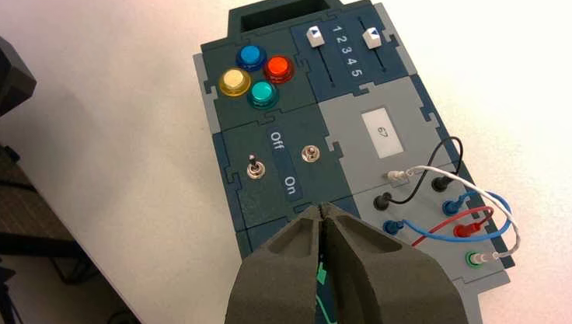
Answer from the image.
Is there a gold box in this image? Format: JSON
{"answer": false}
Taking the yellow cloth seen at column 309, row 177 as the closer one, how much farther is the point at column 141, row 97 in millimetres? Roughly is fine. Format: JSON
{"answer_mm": null}
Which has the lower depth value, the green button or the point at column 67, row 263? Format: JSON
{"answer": "green button"}
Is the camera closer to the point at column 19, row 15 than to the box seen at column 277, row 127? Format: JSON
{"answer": false}
